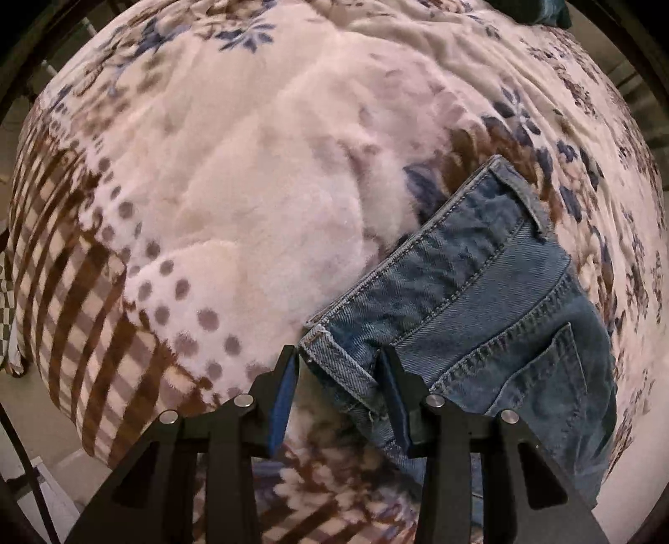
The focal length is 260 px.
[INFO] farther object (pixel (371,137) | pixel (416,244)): Pixel (371,137).
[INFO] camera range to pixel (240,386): 4.6 in.
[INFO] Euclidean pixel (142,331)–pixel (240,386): 2.5 in.
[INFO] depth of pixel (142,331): 4.2 in.
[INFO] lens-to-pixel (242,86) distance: 5.1 in.
